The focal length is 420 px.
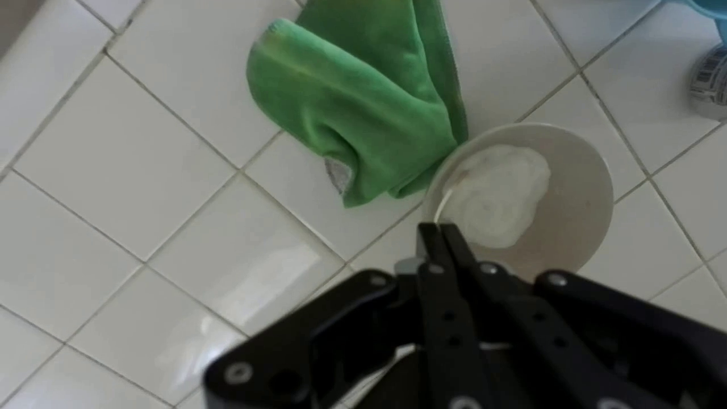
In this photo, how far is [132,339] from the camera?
0.36 metres

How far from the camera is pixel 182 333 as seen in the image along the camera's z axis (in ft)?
1.18

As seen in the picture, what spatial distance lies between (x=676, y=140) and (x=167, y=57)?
1.215 ft

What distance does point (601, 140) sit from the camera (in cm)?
31.3

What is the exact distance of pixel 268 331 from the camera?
9.8 centimetres

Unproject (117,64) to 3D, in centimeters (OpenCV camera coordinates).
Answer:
(-15.9, -9.1, 26.9)

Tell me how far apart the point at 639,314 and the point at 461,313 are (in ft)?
0.15

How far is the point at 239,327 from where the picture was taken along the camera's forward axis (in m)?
0.36

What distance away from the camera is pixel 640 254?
35.7 centimetres

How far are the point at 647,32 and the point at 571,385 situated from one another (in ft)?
0.99

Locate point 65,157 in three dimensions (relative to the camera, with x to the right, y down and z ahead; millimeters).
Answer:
(-209, -34, 291)

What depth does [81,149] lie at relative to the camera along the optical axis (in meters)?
0.29

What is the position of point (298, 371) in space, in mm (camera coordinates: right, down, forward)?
(-14, 35, 87)

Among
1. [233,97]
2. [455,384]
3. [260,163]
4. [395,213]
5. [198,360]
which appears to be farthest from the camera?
[198,360]

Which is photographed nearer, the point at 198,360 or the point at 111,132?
the point at 111,132

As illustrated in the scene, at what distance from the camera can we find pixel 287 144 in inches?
11.74

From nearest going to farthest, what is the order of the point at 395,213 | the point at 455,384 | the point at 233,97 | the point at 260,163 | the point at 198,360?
the point at 455,384
the point at 233,97
the point at 260,163
the point at 395,213
the point at 198,360

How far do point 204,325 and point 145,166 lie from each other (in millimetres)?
146

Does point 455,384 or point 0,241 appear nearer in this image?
point 455,384

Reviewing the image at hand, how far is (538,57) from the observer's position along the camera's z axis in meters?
0.28

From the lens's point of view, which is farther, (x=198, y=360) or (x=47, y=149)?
(x=198, y=360)

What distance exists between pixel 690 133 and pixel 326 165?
27.5 centimetres

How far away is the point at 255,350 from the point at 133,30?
25.2cm
